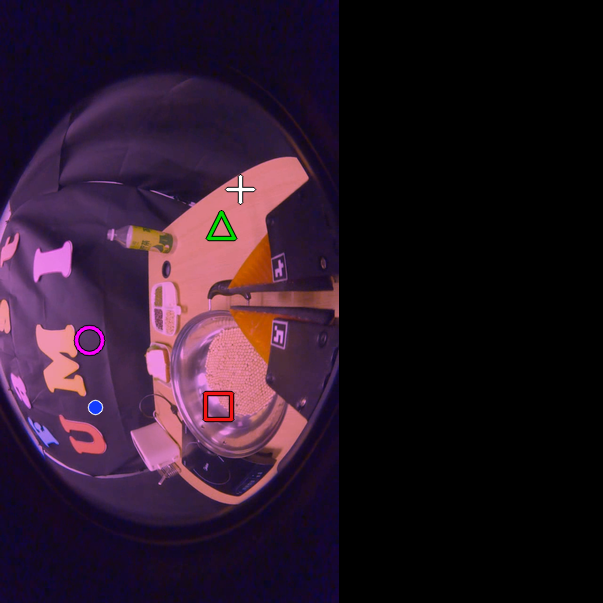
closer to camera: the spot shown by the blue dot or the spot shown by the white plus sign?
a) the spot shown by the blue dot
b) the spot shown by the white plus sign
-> b
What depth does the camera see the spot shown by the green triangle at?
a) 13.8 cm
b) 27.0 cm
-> b
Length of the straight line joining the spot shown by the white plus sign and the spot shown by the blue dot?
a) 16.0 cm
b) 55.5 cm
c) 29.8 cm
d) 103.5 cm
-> d
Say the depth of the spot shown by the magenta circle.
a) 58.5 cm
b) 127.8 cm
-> a
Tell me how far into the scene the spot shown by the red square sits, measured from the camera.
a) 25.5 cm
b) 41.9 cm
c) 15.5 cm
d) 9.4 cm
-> a
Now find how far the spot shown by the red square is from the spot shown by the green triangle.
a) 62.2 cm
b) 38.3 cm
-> b
